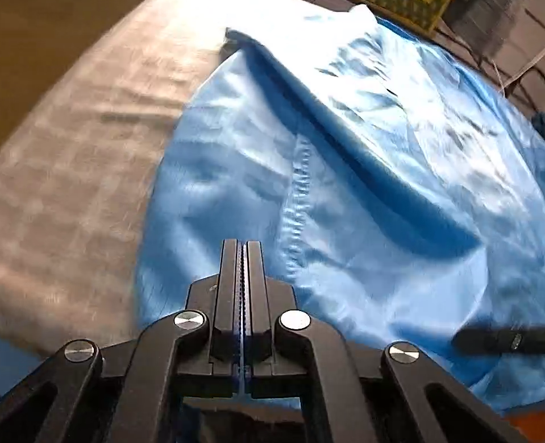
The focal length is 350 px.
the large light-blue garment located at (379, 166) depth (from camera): 12.3 inches
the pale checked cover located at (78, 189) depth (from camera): 9.7 inches
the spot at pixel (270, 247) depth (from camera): 10.2 inches
